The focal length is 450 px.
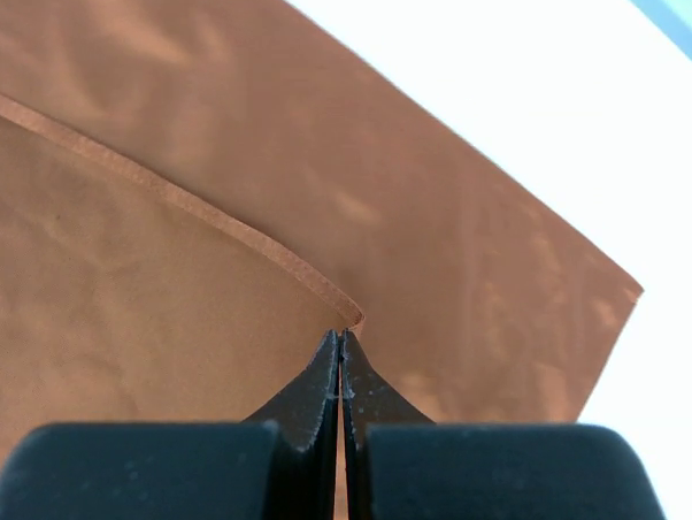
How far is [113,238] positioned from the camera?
0.654 ft

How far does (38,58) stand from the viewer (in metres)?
0.191

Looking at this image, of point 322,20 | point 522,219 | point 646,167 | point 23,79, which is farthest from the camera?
point 646,167

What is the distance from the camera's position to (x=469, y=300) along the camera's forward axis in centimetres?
24.8

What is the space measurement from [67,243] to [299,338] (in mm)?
112

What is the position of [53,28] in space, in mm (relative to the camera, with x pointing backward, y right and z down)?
(-192, -126, -100)

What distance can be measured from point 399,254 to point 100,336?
0.485 feet

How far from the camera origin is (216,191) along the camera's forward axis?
0.212m

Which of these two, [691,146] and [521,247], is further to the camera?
[691,146]

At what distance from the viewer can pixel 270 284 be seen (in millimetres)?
216

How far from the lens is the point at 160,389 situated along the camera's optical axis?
0.669 feet

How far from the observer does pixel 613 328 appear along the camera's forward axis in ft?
0.903

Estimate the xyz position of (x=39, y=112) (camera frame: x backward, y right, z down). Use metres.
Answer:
(-0.192, -0.132, -0.064)

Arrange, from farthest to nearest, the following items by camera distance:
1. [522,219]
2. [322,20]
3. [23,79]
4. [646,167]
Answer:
[646,167] → [522,219] → [322,20] → [23,79]

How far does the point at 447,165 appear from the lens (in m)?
0.243

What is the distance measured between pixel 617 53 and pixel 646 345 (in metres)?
0.184

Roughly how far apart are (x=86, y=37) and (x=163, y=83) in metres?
0.036

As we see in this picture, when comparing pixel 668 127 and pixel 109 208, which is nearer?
pixel 109 208

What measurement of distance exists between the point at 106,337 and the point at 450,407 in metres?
0.178

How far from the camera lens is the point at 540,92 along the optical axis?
26.2 cm

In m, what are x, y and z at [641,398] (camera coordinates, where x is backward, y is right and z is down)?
(-0.285, 0.190, 0.089)

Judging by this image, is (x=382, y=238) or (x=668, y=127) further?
(x=668, y=127)
